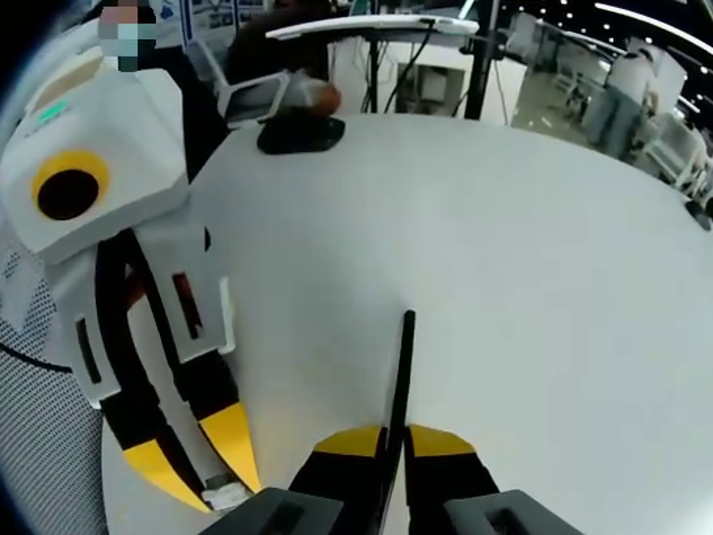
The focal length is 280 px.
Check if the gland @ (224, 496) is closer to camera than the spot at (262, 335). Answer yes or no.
yes

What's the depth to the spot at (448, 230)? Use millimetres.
192 mm

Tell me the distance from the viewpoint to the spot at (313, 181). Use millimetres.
237 mm

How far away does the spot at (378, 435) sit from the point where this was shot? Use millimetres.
85 mm

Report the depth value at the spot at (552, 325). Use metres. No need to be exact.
0.14 m

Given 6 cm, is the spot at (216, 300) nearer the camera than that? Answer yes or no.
no

